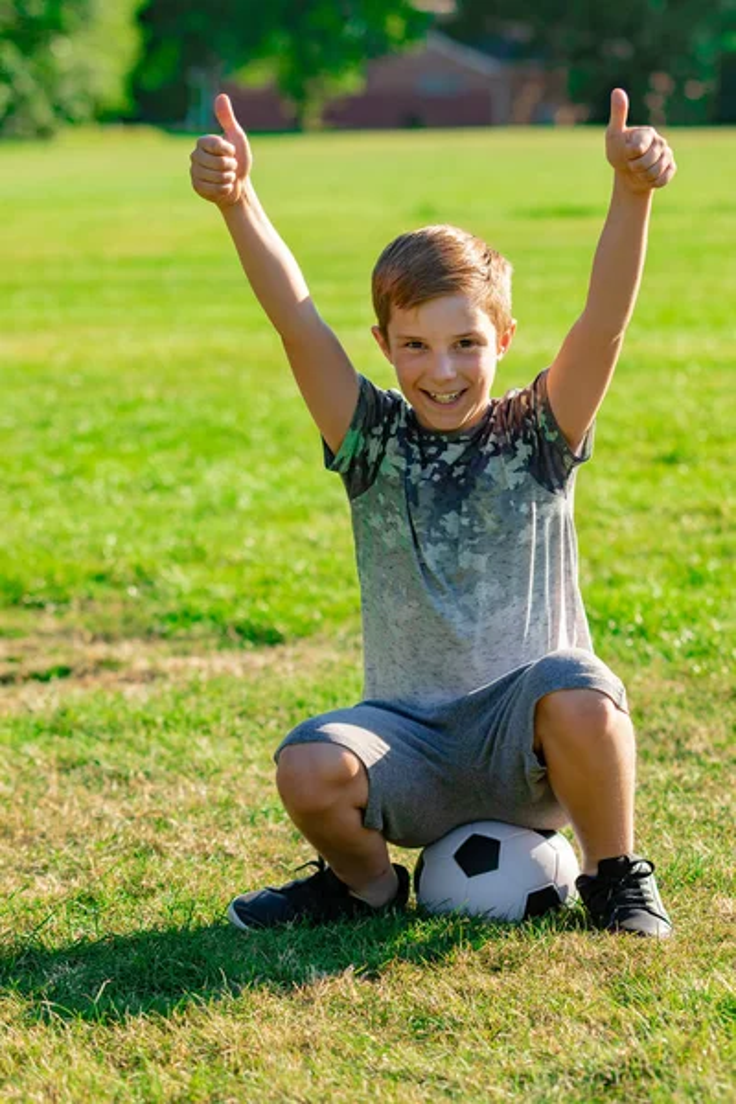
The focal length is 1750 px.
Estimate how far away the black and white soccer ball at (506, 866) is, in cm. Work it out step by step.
Opposite edges: (416, 863), (577, 878)
Actual size ≈ 36.2 cm
Size in pixels = √((577 - 416)² + (878 - 863)²) = 162 px
Depth = focal length × actual size / size in pixels = 1750 × 36.2 / 162 = 391.0 cm
